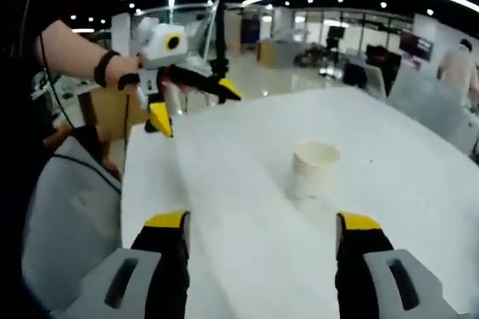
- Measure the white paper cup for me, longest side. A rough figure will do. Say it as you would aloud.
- four inches
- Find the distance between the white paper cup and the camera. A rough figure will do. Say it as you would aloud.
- ten inches
